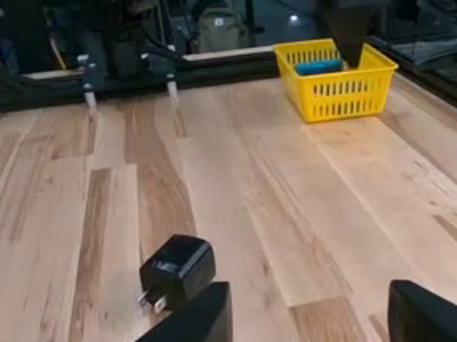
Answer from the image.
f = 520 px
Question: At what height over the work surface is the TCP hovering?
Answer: 14.1 centimetres

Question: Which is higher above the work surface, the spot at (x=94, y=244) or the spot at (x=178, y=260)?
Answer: the spot at (x=178, y=260)

